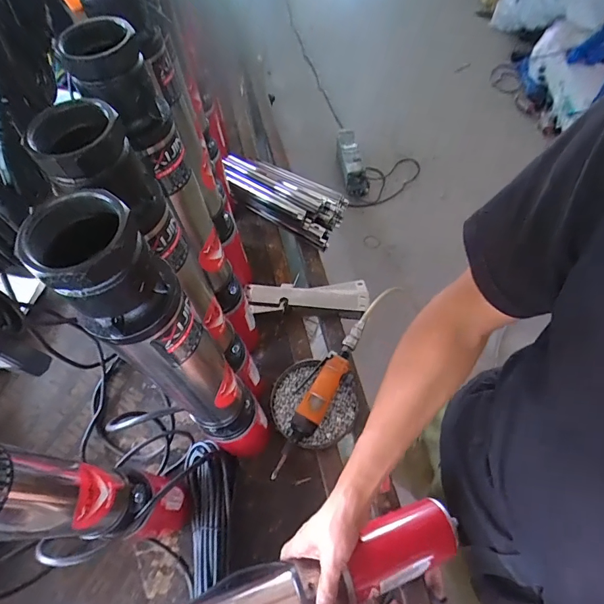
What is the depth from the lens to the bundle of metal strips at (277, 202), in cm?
86.7
